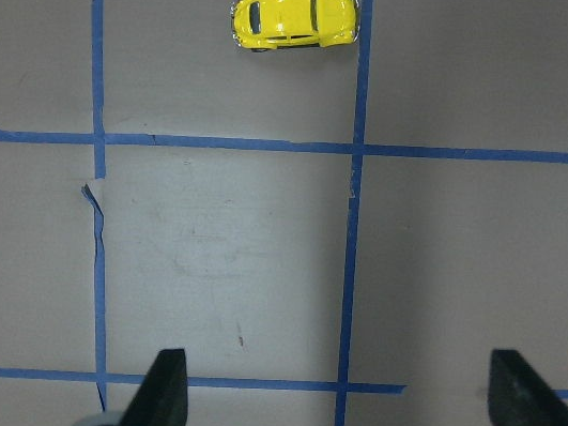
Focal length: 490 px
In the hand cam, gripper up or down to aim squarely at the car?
Up in the wrist-cam view.
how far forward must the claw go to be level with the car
10.9 in forward.
